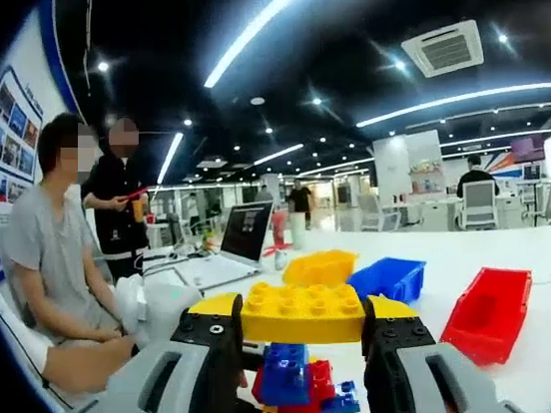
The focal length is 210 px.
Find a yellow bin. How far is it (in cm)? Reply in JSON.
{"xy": [319, 267], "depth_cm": 46.7}
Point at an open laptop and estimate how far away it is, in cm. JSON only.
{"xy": [240, 236], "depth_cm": 82.3}
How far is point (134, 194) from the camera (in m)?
1.069
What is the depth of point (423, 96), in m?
2.963
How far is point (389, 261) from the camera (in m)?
0.444
